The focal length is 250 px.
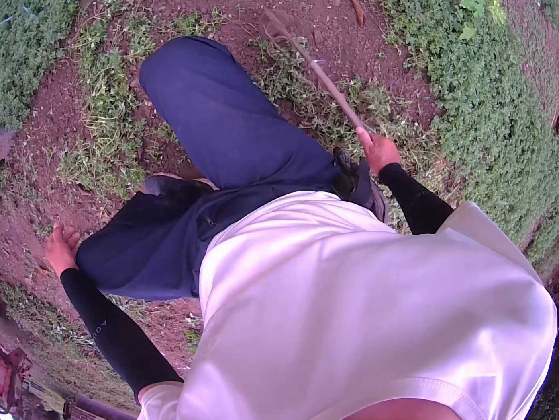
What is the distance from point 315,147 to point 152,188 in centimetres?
59.0

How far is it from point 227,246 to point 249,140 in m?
0.152

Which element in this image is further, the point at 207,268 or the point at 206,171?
the point at 206,171

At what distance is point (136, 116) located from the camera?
0.632 m

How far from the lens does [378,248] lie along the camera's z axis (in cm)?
22.4

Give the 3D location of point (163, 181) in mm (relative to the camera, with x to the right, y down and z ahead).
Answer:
(-371, -90, 721)

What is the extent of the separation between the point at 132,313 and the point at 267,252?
1.197 metres

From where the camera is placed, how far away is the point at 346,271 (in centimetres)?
21.7

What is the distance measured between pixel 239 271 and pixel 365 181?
0.242 metres

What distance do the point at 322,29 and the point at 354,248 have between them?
69.6cm

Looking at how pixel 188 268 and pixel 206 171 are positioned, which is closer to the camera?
pixel 206 171

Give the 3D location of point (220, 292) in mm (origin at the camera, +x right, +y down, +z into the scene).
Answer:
(-77, 106, 299)

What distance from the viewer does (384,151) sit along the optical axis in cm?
50.6

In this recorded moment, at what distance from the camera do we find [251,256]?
0.297 metres

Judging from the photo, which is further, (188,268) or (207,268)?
(188,268)

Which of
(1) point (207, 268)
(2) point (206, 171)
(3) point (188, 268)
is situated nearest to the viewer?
(1) point (207, 268)

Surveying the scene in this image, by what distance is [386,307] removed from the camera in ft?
0.549

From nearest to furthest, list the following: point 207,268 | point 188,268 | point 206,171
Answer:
point 207,268 → point 206,171 → point 188,268

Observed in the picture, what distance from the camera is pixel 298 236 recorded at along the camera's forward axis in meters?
0.289

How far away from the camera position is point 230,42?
58.9 centimetres

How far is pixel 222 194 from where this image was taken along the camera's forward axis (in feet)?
1.385

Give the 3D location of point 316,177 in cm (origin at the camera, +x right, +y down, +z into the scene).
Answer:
(6.3, -5.5, 41.5)

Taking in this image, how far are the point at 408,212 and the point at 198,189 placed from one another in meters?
0.548
